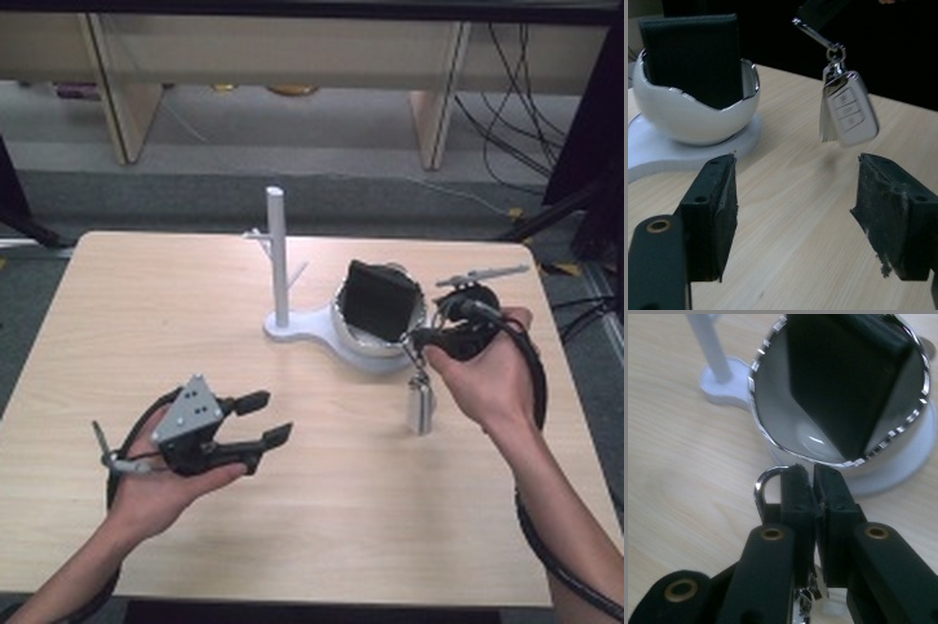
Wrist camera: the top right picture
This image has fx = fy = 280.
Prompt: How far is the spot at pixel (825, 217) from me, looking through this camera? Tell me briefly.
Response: The estimated depth of the spot at pixel (825, 217) from the camera is 25.3 cm.

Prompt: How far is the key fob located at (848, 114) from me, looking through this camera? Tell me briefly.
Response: The estimated depth of the key fob located at (848, 114) from the camera is 25.4 cm.

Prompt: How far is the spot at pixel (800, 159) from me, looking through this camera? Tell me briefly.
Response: The estimated depth of the spot at pixel (800, 159) from the camera is 32.8 cm.

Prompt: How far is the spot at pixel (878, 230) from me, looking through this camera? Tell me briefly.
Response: The estimated depth of the spot at pixel (878, 230) from the camera is 8.9 cm.

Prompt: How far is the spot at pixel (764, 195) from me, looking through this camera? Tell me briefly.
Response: The estimated depth of the spot at pixel (764, 195) from the camera is 27.3 cm.

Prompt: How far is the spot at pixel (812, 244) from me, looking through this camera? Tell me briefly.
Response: The estimated depth of the spot at pixel (812, 244) from the camera is 22.8 cm.

